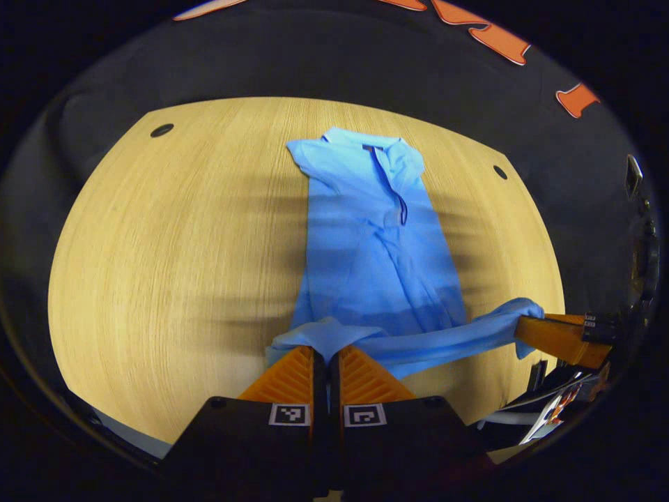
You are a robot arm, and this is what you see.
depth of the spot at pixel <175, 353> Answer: 18.3 cm
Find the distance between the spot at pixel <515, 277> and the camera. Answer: 33.7 cm
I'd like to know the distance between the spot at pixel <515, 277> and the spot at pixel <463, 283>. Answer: 17.0 cm
